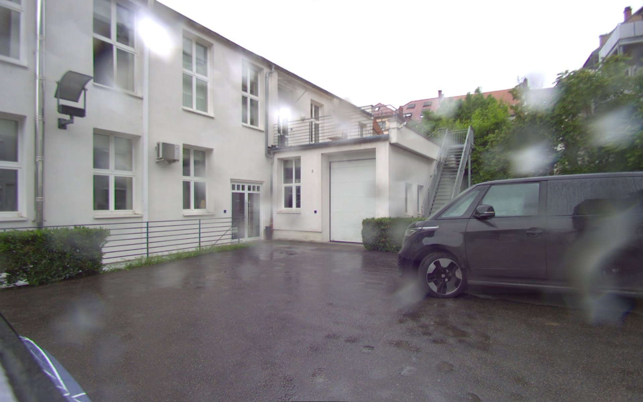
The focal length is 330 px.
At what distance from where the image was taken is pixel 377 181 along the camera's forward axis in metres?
12.4

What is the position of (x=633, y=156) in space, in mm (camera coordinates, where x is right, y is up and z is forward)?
(12415, 1654, 13089)

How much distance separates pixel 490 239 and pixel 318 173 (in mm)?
9369

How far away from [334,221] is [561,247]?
10088mm

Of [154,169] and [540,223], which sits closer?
[540,223]

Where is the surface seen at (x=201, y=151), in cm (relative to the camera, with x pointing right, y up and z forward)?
(-437, 180, 1272)

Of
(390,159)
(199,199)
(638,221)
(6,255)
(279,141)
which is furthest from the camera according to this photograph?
(279,141)

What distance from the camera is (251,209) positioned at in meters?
15.9

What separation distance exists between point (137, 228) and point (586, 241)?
35.3 feet

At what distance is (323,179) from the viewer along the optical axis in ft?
45.7

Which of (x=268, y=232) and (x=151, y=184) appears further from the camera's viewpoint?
(x=268, y=232)

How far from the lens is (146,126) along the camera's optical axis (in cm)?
1037

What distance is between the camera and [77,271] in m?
6.38

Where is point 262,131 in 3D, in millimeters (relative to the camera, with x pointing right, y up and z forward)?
(-2422, 2954, 14956)

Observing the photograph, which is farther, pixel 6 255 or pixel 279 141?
pixel 279 141

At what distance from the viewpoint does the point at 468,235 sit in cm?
519

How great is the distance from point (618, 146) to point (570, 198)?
10.9 metres

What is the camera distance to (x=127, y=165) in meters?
12.2

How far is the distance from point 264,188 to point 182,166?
4264mm

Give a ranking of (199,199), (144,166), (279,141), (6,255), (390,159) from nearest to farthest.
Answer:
(6,255), (144,166), (390,159), (199,199), (279,141)

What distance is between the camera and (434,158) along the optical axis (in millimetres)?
16582

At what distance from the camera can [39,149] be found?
8.06 metres

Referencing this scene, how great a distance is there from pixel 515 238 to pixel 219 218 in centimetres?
1036
